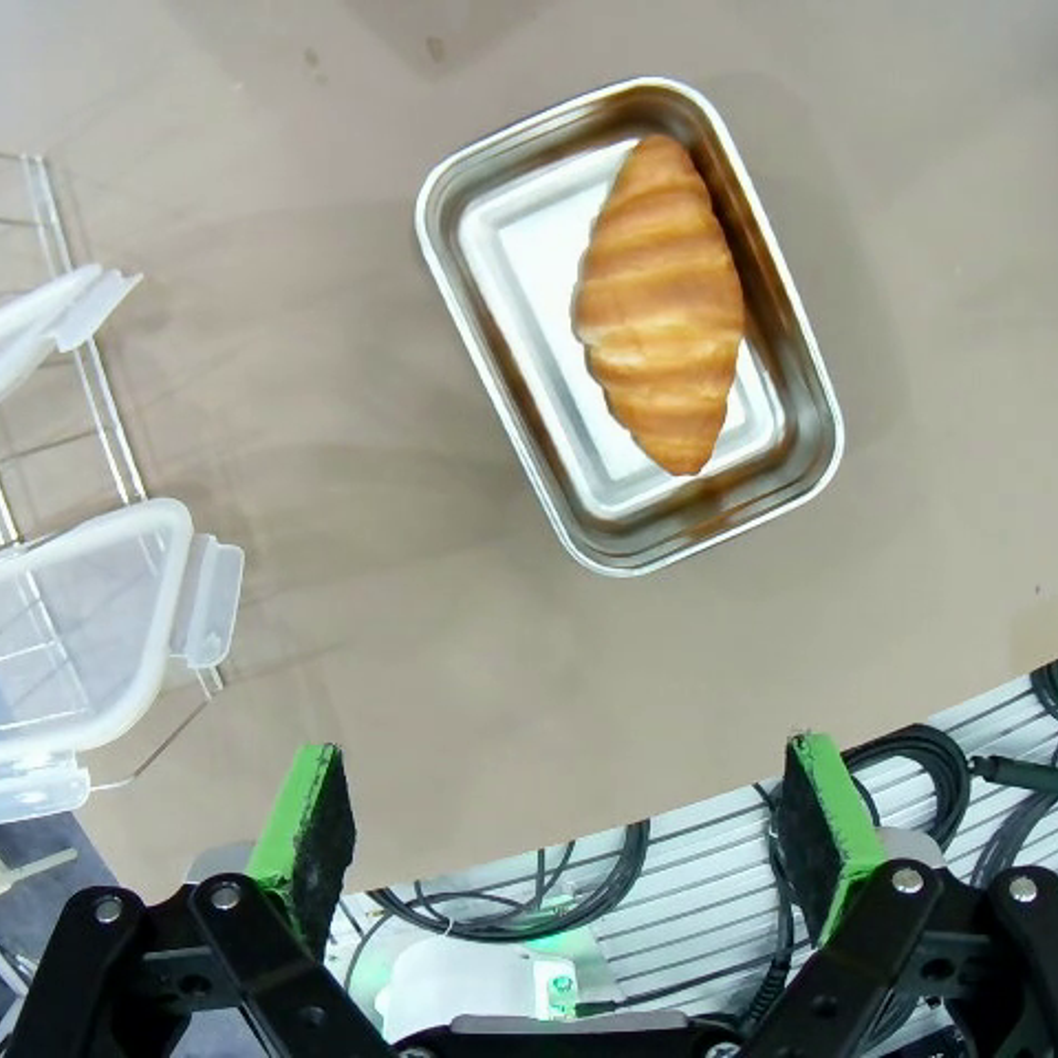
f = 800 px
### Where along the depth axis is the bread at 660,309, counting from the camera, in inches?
The bread at 660,309 lies at roughly 12.3 inches from the camera.

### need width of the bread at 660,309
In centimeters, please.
To fit around the bread at 660,309, the fingers should spread 6.9 centimeters.

